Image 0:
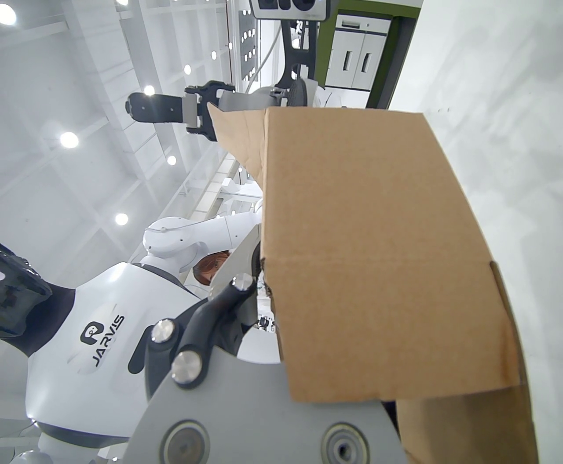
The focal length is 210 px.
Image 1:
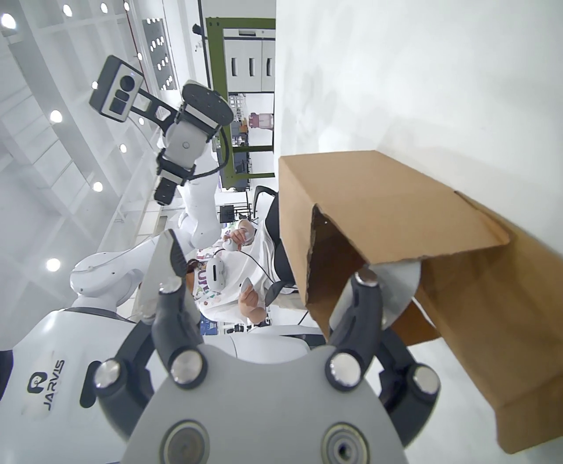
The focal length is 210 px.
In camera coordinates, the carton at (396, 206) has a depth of 10cm.
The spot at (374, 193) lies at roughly 11cm from the camera.
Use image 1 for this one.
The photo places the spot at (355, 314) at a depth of 7cm.
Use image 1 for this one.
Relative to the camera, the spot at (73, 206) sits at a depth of 369cm.
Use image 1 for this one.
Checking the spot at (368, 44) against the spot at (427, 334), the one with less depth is the spot at (427, 334).
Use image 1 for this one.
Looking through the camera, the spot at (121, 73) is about 22cm away.
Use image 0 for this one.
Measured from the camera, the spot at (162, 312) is 35cm away.
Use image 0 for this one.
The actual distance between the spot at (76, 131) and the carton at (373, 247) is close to 485cm.
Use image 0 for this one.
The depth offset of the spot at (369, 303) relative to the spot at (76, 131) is -316cm.
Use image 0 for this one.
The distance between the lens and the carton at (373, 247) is 7cm.
